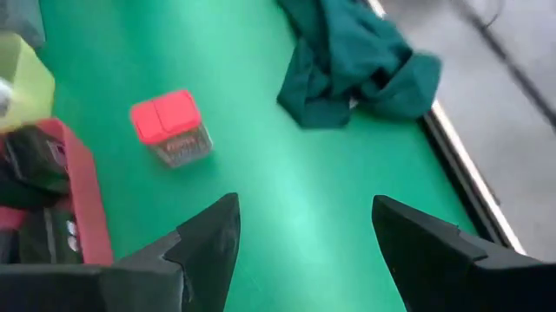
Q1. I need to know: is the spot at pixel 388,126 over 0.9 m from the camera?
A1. no

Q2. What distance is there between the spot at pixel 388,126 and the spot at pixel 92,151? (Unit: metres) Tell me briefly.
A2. Straight line: 0.404 m.

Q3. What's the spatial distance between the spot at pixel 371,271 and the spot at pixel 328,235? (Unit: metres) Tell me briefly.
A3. Straight line: 0.064 m.

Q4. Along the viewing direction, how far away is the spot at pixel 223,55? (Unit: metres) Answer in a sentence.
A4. It's 0.431 m away.

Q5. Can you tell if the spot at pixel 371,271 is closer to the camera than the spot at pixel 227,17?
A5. yes

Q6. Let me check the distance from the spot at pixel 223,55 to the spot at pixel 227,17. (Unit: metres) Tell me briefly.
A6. About 0.079 m.

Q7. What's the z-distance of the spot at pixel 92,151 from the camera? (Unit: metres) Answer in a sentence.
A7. I'd estimate 0.364 m.

